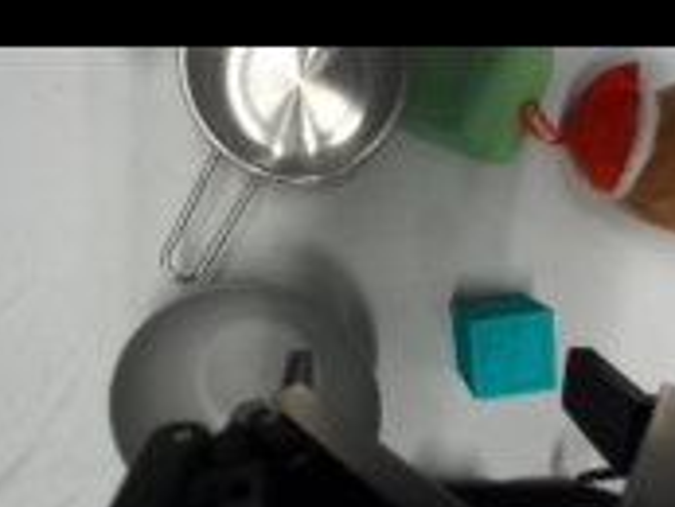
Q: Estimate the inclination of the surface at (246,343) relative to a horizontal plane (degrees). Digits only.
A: 2
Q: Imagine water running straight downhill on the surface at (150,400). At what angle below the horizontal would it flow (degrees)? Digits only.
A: 64
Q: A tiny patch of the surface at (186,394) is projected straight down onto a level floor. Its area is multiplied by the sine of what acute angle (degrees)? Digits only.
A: 64
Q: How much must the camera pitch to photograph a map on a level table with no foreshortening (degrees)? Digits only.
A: 6
